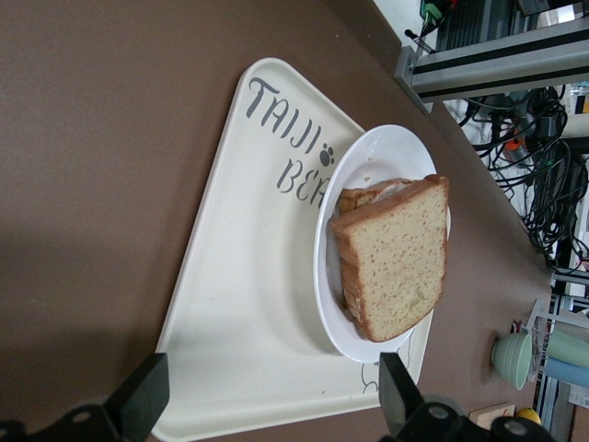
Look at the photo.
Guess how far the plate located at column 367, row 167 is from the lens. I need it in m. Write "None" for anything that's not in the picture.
0.334 metres

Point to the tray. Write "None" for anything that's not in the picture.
column 240, row 304

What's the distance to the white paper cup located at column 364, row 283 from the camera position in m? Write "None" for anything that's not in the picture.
None

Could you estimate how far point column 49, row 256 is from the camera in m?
0.172 metres

